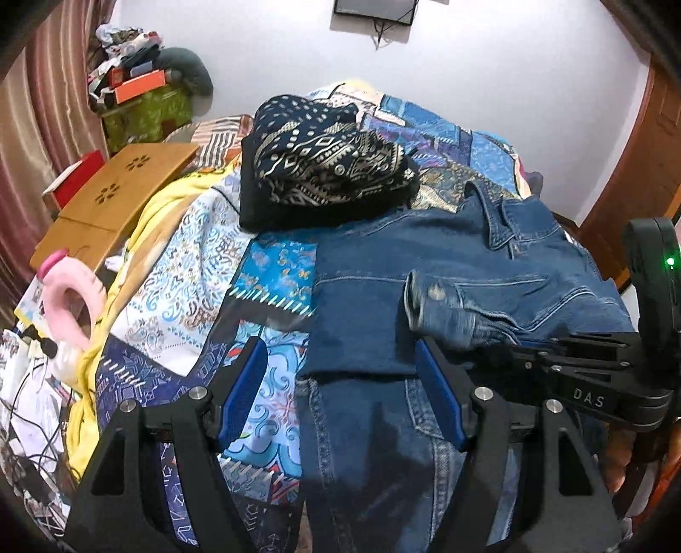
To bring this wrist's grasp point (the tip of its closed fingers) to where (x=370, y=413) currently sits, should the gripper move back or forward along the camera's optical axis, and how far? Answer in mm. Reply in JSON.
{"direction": "forward", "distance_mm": 34}

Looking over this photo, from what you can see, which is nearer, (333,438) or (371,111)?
(333,438)

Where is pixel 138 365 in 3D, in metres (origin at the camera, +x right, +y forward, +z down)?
(-0.225, 0.212, 0.102)

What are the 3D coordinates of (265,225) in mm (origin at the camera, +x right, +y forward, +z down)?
(-106, 353, -69)

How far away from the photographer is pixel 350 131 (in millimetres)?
401

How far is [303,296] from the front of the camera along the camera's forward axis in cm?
30.3

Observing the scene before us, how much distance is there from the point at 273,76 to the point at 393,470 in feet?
5.317

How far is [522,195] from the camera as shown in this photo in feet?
2.154

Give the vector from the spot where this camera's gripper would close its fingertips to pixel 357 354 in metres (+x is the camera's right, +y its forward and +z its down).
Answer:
(0.014, 0.074, 0.030)

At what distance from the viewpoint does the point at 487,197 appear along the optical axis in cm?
30.9

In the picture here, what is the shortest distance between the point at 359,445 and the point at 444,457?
0.191 ft

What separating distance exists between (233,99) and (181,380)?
1578mm

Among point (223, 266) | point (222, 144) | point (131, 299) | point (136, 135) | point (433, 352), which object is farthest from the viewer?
point (136, 135)

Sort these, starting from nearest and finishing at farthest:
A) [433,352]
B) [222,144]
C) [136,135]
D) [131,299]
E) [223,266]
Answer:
[433,352], [131,299], [223,266], [222,144], [136,135]

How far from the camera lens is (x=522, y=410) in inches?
2.49

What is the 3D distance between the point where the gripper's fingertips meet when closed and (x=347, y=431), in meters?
0.079

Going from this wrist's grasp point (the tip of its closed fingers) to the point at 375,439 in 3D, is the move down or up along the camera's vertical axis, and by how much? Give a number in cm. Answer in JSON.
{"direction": "down", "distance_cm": 7.8}

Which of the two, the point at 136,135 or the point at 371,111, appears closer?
the point at 371,111

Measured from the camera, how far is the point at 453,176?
38.9 centimetres

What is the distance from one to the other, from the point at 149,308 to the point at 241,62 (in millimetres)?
1492

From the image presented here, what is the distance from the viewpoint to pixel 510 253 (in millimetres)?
299

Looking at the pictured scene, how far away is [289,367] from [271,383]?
0.024 meters

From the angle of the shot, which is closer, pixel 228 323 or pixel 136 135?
pixel 228 323

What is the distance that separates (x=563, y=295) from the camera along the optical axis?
0.707 ft

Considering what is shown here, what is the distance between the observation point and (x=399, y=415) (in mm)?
161

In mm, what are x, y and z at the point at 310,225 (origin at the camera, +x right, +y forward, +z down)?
(-42, 353, -67)

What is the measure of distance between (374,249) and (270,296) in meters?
0.134
